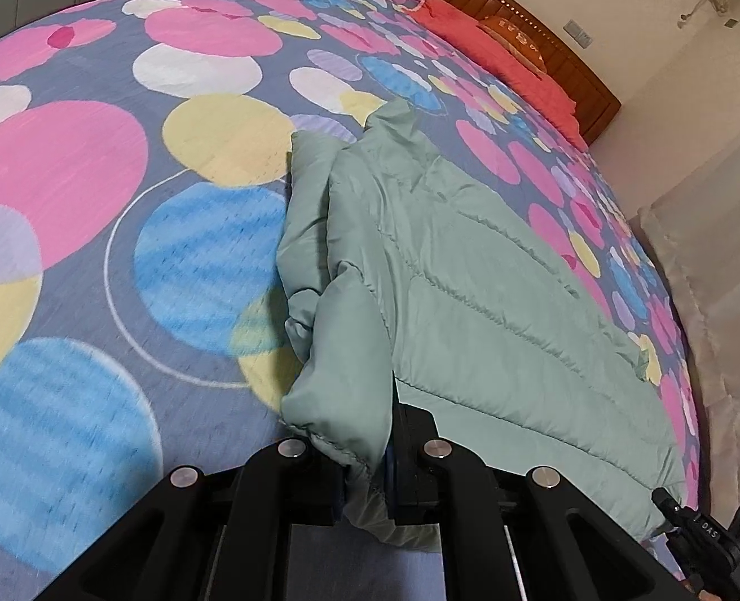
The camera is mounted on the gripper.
Depth to the surface at (300, 74), please. I need it in cm.

30.0 cm.

Depth estimate for the surface at (280, 107), please. I need it in cm.

25.4 cm.

Nearer to camera: the surface at (95, 310), or the surface at (450, 54)?

The surface at (95, 310).

Quick one: the surface at (576, 137) or the surface at (109, 116), which is farther out from the camera?

The surface at (576, 137).

Report the depth value at the surface at (104, 429). I need it in cm.

10.0 cm.

